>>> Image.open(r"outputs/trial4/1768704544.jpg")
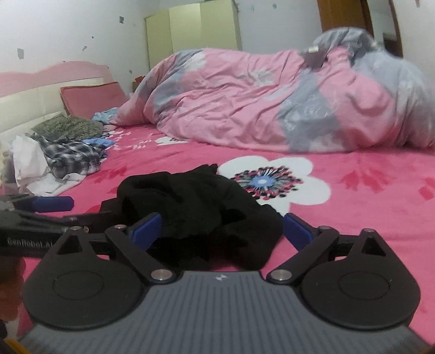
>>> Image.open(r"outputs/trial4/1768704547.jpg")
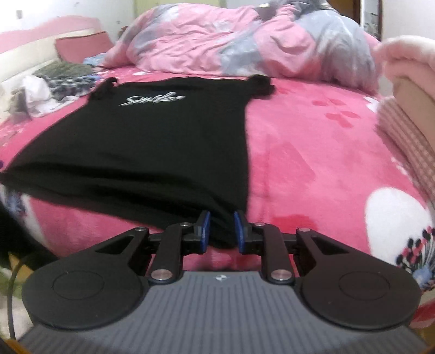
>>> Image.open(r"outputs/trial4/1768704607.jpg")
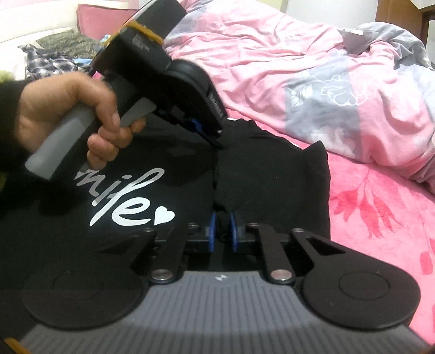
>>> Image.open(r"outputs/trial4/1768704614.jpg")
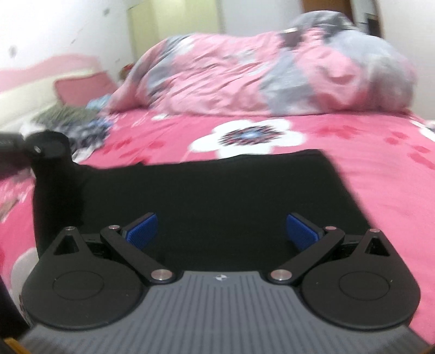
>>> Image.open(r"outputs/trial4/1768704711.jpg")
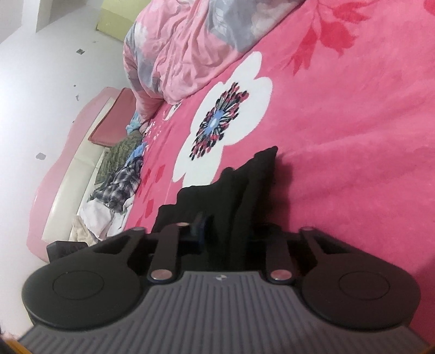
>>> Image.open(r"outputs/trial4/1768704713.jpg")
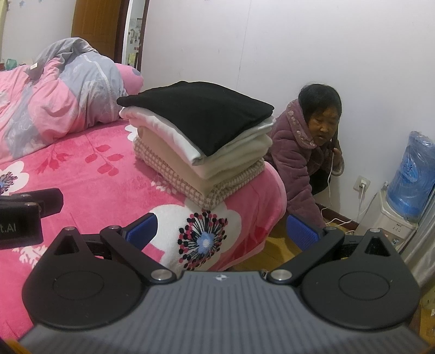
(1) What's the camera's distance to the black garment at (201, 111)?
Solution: 328 mm
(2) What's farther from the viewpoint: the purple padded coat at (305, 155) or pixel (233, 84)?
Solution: Pixel (233, 84)
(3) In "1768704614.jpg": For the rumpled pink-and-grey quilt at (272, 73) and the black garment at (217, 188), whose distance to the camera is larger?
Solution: The rumpled pink-and-grey quilt
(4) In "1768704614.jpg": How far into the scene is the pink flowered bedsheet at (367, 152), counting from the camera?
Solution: 297 mm
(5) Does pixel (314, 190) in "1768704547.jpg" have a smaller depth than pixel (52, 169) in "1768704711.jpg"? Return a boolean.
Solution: True
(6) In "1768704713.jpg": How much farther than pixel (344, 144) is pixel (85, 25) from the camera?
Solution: 465 mm
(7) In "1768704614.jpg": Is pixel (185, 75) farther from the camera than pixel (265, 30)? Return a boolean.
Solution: False
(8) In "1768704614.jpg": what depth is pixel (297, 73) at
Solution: 522 mm
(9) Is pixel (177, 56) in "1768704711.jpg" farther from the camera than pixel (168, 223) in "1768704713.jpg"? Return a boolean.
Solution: True
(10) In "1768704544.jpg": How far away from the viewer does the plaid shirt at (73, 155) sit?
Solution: 471 mm
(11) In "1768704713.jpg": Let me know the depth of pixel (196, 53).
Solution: 1397 mm
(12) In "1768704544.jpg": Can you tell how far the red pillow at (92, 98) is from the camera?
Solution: 1172 mm
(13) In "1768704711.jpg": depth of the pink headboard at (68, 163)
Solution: 1153 mm
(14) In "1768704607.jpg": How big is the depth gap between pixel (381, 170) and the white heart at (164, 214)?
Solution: 145 mm
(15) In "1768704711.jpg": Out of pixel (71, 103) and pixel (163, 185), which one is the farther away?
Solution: Pixel (71, 103)
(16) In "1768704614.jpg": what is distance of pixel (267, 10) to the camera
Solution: 1909 mm
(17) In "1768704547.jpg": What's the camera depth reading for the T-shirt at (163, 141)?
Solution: 260 mm
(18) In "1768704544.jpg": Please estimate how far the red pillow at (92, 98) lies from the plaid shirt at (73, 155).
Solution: 963 mm
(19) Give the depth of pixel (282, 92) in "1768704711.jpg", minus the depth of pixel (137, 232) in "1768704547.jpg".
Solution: 100 mm
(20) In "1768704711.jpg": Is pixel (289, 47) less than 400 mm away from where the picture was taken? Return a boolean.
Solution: True
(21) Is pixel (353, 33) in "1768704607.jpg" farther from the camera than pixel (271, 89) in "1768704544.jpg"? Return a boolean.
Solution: False
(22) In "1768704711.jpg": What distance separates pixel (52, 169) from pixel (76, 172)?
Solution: 199 mm
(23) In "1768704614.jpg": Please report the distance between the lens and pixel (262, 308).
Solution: 43 mm
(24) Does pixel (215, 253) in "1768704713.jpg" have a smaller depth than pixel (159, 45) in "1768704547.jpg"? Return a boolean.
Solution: True
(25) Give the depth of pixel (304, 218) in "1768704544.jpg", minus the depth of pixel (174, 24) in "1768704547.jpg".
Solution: -582 mm
